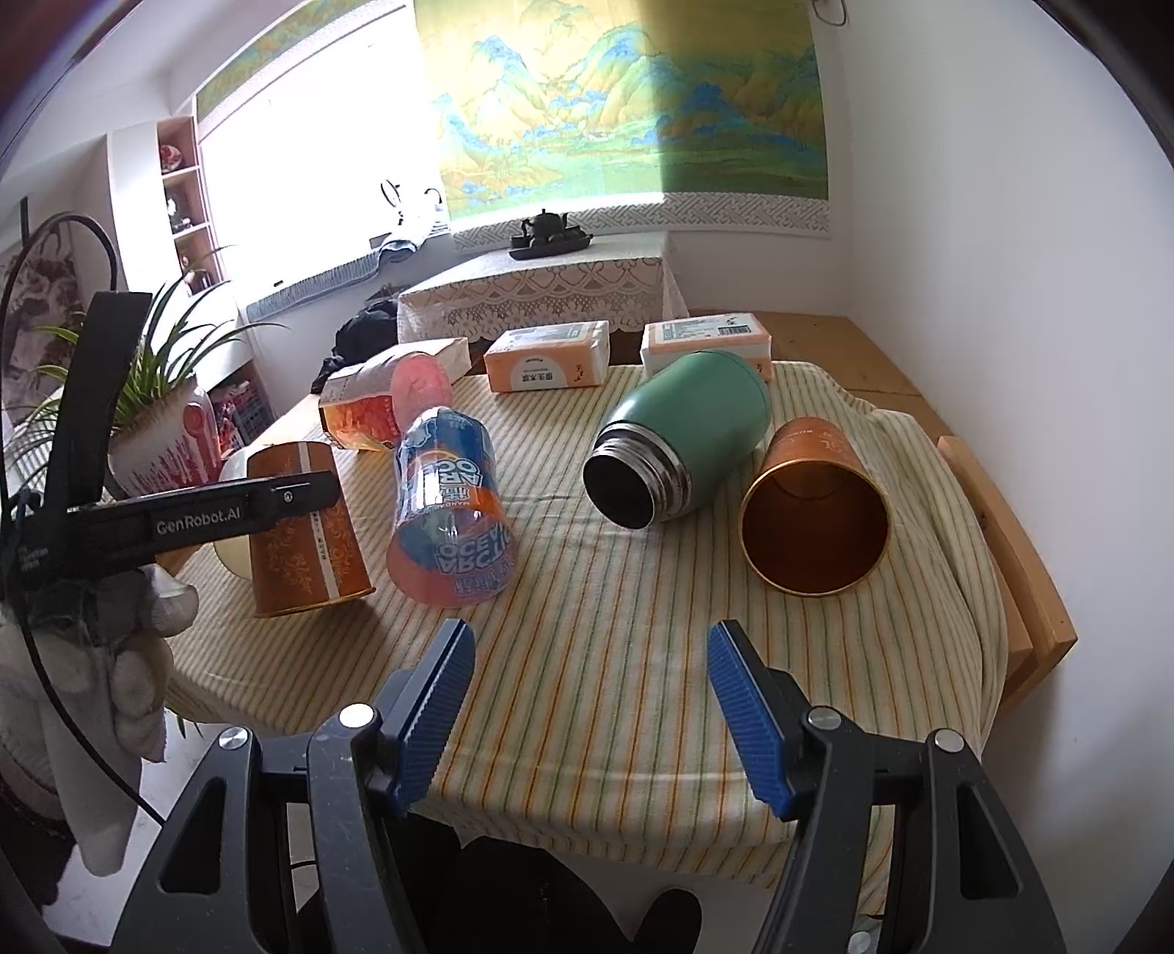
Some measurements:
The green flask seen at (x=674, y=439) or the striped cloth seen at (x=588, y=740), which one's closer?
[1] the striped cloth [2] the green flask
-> [1] the striped cloth
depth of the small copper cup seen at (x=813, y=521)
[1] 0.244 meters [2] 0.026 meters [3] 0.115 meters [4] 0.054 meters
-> [1] 0.244 meters
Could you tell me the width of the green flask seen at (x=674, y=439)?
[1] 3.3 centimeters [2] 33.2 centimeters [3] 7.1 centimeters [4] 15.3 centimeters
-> [3] 7.1 centimeters
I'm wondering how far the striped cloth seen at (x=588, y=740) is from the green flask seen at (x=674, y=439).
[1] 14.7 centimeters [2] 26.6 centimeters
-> [1] 14.7 centimeters
